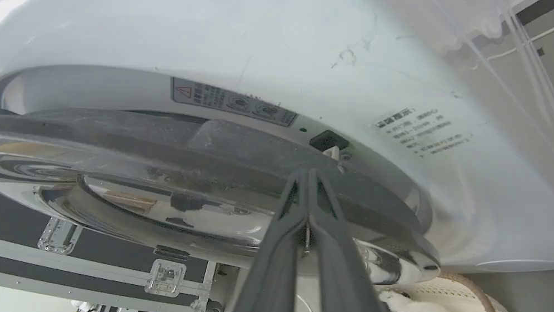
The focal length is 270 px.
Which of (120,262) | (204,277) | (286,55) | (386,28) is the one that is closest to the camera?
(386,28)

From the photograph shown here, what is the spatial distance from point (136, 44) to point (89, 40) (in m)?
0.02

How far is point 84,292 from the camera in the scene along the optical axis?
841 millimetres

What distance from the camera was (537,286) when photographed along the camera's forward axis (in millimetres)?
386

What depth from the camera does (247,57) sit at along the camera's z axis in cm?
11.8

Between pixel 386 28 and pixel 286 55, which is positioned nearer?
pixel 386 28

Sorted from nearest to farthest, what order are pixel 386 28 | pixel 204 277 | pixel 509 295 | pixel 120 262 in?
1. pixel 386 28
2. pixel 509 295
3. pixel 120 262
4. pixel 204 277

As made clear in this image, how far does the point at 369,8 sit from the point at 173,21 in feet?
0.24

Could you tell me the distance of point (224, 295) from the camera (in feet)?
4.02

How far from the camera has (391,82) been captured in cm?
11.1

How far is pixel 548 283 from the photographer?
0.38 metres

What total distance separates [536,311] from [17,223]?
1233mm

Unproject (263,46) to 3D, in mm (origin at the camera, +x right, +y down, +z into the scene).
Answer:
(-5, -44, 111)

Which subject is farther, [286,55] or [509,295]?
[509,295]

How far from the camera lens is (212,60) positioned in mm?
123

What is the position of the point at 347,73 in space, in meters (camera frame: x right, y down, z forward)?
(0.029, -0.035, 0.113)

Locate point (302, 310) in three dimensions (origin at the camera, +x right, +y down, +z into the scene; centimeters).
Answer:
(7.5, 46.9, 80.9)

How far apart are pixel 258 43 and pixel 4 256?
3.428 ft

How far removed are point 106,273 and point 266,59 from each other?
40.55 inches

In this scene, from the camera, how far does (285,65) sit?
0.12m

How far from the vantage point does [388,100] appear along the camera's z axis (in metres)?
0.12

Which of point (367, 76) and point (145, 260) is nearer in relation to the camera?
point (367, 76)

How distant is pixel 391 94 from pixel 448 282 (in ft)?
1.36
